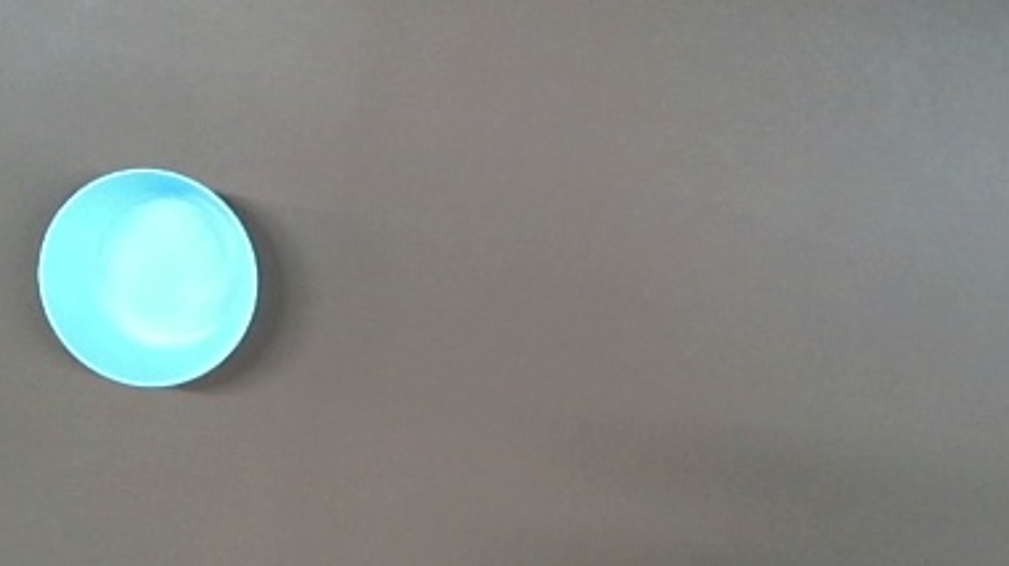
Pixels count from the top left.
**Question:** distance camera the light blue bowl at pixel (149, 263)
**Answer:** 59.5cm.

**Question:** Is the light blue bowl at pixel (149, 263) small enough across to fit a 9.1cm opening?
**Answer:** No.

